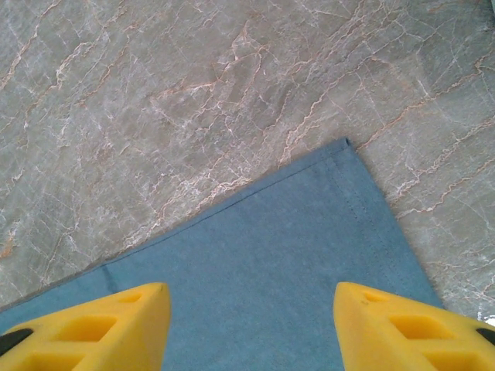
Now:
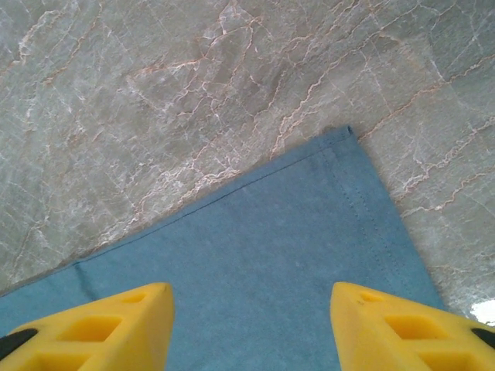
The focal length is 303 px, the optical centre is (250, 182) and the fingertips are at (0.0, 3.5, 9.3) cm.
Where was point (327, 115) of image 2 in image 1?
[327, 128]
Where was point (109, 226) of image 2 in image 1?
[133, 230]
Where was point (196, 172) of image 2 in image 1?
[212, 181]
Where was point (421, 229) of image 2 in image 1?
[414, 229]
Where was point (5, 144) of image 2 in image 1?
[41, 158]
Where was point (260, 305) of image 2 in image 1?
[271, 301]
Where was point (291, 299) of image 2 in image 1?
[299, 295]
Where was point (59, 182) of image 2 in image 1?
[89, 191]
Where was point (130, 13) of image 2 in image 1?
[154, 43]
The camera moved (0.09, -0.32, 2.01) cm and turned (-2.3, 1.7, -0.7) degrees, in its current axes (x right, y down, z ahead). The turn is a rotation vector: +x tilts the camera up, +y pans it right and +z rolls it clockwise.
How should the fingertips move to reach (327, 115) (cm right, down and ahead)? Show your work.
Match in image 1: (327, 128)
Lens distortion: small
Without the rotation = (327, 128) rotated by (2.3, -1.7, 0.7) degrees = (319, 117)
Disparity in x = 319 - 327 = -8 px, too small to triangulate
Depth by eye: about 15.2 cm
Right of the camera = (x - centre x) * depth / focal length = (327 - 250) * 15.2 / 303 = 3.9 cm
Down from the camera = (y - centre y) * depth / focal length = (115 - 182) * 15.2 / 303 = -3.4 cm
From the fingertips = (right, down, depth) - fingertips = (3.9, -3.4, 15.2) - (0.0, 3.5, 9.3) = (3.9, -6.9, 5.9) cm
Between the fingers? no
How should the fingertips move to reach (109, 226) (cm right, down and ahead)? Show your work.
Match in image 1: (133, 230)
Lens distortion: small
Without the rotation = (133, 230) rotated by (2.3, -1.7, 0.7) degrees = (123, 217)
Disparity in x = 123 - 109 = 14 px
Pixels from centre = 123 - 250 = -127 px
Depth = (focal length * move right - pixels from centre * move ahead) / disparity = (303 * 0.09 - (-127) * 2.01) / 14 = (27.27 - (-255.27)) / 14 = 282.54 / 14 = 20.2 cm
Right of the camera = (x - centre x) * depth / focal length = (109 - 250) * 20.2 / 303 = -9.4 cm
Down from the camera = (y - centre y) * depth / focal length = (226 - 182) * 20.2 / 303 = 2.9 cm
From the fingertips = (right, down, depth) - fingertips = (-9.4, 2.9, 20.2) - (0.0, 3.5, 9.3) = (-9.4, -0.6, 10.9) cm
Between the fingers? no
